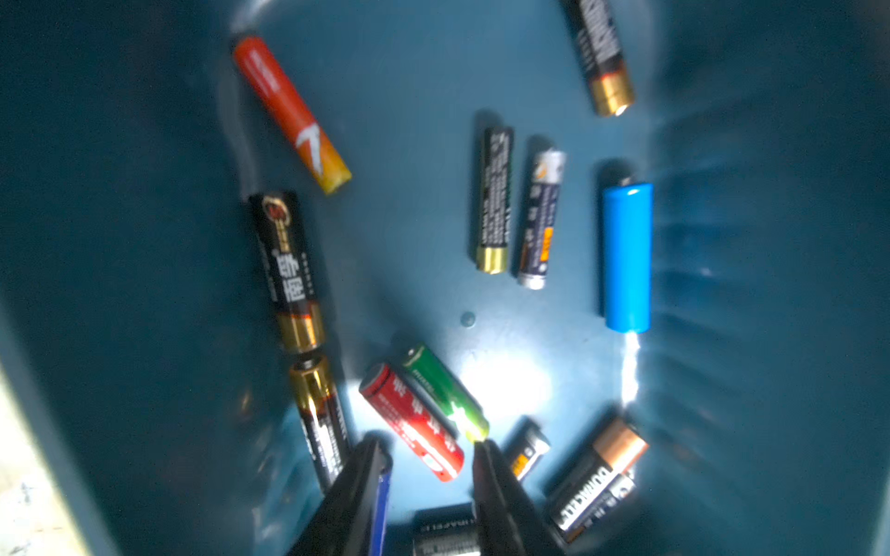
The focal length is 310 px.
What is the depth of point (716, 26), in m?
0.085
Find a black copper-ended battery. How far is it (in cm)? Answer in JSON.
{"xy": [273, 207], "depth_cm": 9.5}
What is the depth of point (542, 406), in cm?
12.7
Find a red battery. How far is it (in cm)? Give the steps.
Position in the image: (403, 410)
Edge pixels: (368, 373), (460, 471)
Apparent size = sqrt((460 - 368)**2 + (471 - 373)**2) = 134 px
Actual size ~ 4.9 cm
Distance = focal length * actual size / apparent size = 310 * 4.9 / 134 = 11.3 cm
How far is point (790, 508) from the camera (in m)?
0.085
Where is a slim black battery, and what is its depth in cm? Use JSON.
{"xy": [499, 135], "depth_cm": 9.7}
